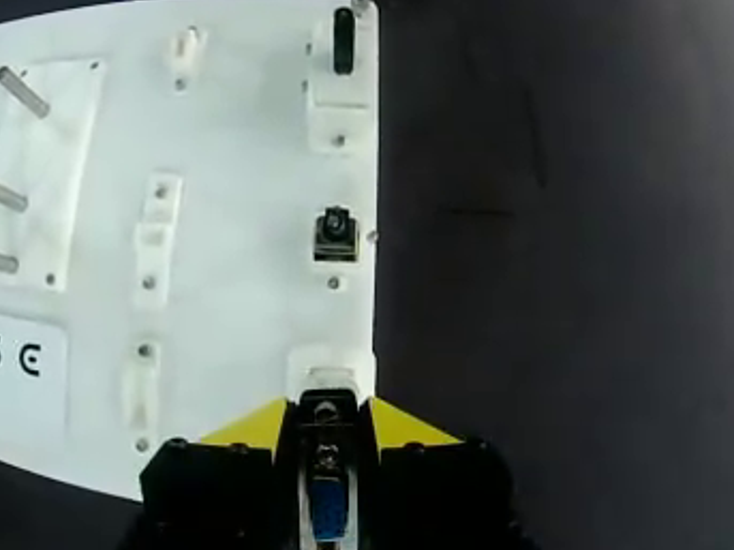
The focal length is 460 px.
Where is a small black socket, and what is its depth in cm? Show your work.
Position in the image: (334, 234)
Endpoints: (337, 206), (337, 262)
Apparent span = 262 - 206 = 56 px
Physical span ≈ 2.1 cm
Depth = focal length * physical span / apparent span = 460 * 2.1 / 56 = 17.2 cm
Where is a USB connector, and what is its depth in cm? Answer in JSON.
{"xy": [326, 495], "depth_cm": 9.8}
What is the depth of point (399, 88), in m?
0.214
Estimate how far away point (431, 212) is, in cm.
20.3
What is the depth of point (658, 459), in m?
0.185
